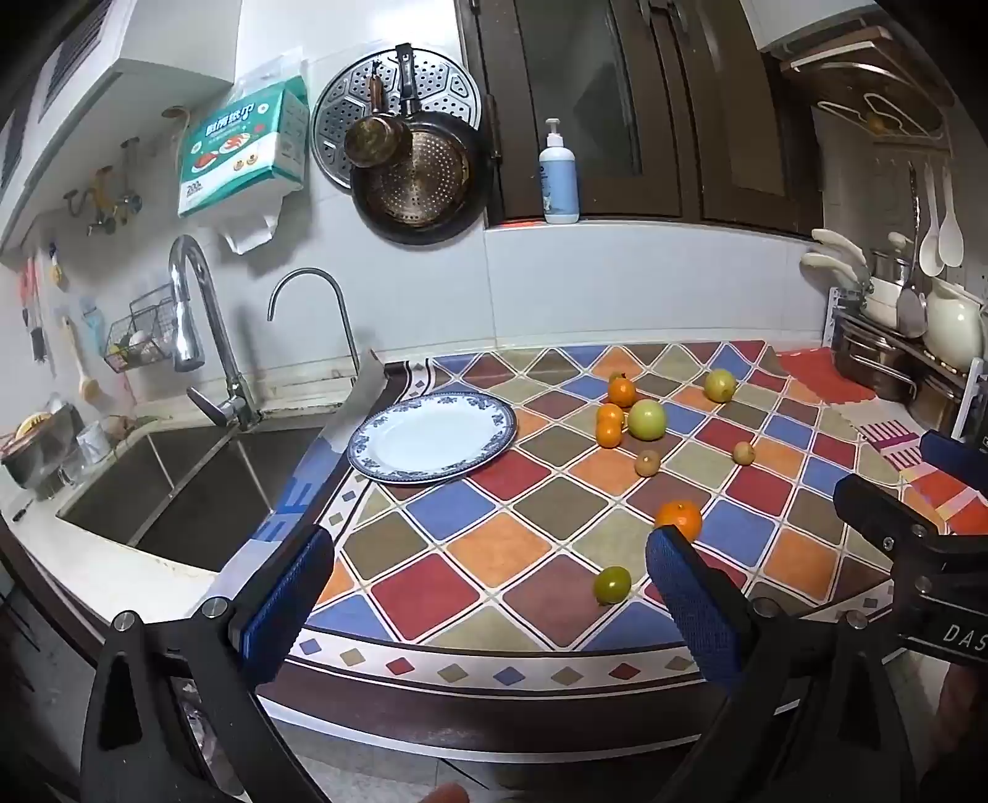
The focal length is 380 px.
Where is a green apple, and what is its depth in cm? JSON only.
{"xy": [646, 419], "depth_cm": 40.4}
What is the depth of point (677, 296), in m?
0.571
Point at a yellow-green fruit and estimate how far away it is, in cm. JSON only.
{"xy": [718, 386], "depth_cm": 45.5}
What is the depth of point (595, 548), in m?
0.290
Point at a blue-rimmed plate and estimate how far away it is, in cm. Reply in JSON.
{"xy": [444, 433], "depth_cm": 47.8}
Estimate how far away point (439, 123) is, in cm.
42.3
